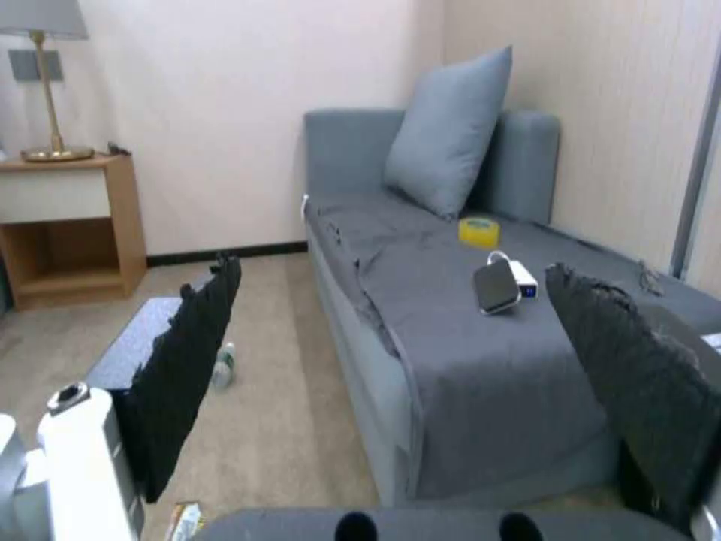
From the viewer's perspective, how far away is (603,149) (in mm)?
1060

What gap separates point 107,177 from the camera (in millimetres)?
1448

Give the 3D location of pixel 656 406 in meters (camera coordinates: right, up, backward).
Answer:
(0.064, -0.022, -0.079)

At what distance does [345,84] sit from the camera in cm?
190.4

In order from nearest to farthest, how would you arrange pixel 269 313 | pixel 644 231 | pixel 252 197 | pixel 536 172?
1. pixel 644 231
2. pixel 536 172
3. pixel 269 313
4. pixel 252 197

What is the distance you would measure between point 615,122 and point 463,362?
2.662 feet

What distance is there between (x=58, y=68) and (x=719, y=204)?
2.33 meters

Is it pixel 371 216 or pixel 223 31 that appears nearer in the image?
pixel 371 216

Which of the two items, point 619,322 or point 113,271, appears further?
point 113,271

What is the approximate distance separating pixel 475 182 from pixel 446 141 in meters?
0.20

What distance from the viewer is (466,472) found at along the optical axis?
614mm

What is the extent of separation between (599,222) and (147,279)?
6.116ft

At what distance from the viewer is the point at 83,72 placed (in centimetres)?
161.4

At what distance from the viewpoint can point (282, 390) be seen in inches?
42.83

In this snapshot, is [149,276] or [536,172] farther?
[149,276]

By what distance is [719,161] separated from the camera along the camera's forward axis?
79.8cm

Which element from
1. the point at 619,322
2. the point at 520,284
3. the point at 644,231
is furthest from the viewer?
the point at 644,231

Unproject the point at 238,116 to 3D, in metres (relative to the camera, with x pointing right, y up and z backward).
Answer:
(-0.612, 0.582, -1.813)

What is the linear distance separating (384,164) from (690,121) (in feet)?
3.94

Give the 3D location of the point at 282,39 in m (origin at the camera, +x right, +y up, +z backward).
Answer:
(-0.385, 0.857, -1.779)

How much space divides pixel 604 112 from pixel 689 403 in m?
1.23

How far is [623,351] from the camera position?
0.284 ft

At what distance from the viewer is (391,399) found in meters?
0.61
